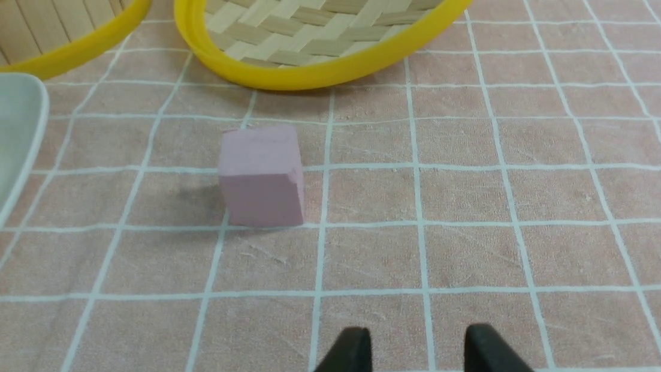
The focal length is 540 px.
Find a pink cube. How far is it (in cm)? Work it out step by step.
Location: (259, 162)
Edges: (256, 129), (266, 227)
Span in the image = √((266 − 256)² + (227 − 129)²) = 99 px
True span ≈ 4.7 cm
Distance from the camera = focal length × true span / span in the image = 540 × 4.7 / 99 = 25.6 cm
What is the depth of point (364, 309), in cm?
23.5
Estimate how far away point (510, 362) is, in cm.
9.7
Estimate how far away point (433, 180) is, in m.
0.288
